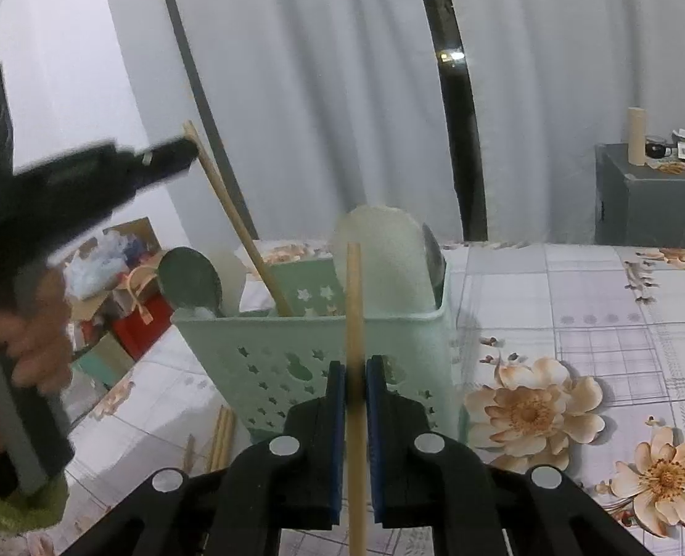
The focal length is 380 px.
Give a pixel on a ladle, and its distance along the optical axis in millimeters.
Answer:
[189,275], 269 millimeters

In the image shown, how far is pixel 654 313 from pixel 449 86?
3.031 feet

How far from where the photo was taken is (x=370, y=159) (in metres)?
1.159

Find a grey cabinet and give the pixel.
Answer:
[684, 229]

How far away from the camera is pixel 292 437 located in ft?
0.256

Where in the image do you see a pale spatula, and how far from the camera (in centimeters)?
(381,254), 20.1 centimeters

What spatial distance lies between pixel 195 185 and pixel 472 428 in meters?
1.320

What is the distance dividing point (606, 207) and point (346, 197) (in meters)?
0.886

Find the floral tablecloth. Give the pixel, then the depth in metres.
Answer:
(602,341), 0.290 metres

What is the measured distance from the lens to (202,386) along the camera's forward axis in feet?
1.322

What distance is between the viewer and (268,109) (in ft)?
3.999

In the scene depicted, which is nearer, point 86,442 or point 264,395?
point 264,395

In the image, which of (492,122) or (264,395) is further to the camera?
(492,122)

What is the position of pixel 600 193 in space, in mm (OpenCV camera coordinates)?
(828, -273, 995)

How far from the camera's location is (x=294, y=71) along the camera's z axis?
1.096 meters

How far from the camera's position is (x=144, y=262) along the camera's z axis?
4.229 feet

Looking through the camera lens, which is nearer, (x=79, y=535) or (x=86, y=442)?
(x=79, y=535)

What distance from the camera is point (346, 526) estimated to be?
0.225 metres

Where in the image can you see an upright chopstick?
(354, 316)

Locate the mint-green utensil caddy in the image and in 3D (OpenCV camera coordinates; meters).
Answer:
(307,359), at (-0.020, 0.048, 0.220)

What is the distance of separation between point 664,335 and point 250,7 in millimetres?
1372

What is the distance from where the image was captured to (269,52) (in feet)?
3.583

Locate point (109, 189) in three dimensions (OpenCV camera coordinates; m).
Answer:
(-0.118, -0.044, 0.161)
